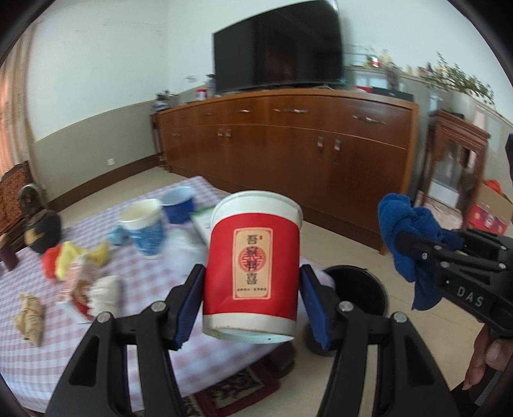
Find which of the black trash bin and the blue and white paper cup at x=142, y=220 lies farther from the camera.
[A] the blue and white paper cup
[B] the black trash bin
[B] the black trash bin
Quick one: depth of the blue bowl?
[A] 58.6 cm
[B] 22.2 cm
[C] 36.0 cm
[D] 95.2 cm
[C] 36.0 cm
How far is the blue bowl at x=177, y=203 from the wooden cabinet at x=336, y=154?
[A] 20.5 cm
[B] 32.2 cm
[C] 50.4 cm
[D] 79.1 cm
[D] 79.1 cm
